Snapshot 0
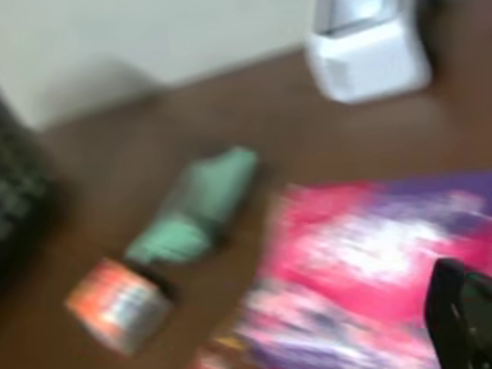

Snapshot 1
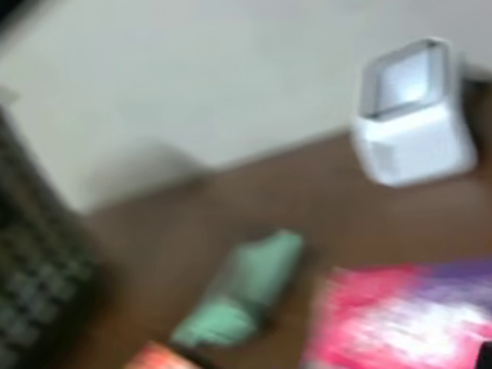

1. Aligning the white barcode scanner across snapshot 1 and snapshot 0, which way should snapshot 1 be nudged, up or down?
Up.
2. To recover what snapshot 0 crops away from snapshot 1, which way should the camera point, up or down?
Up.
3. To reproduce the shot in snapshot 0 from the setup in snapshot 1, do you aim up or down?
Down.
